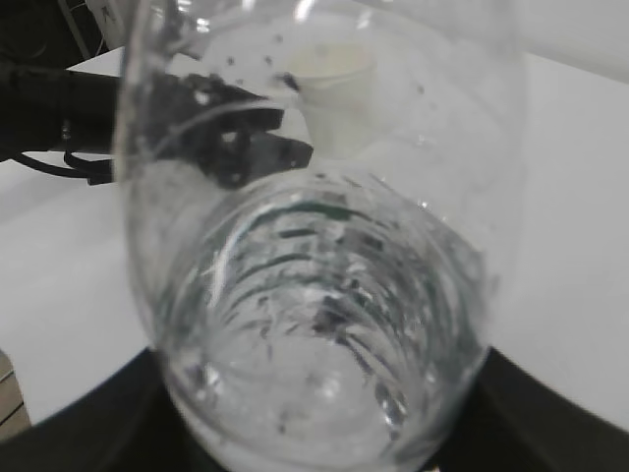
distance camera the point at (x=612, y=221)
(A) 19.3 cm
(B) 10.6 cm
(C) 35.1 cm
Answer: (C)
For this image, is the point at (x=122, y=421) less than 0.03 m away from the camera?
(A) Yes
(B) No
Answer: (B)
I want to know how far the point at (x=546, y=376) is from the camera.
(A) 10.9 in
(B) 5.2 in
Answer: (A)
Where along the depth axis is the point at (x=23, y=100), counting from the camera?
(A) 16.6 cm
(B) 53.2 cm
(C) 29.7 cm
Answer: (C)
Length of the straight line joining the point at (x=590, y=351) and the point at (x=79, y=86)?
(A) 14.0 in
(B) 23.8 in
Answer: (A)
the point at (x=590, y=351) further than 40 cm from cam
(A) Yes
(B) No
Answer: (B)
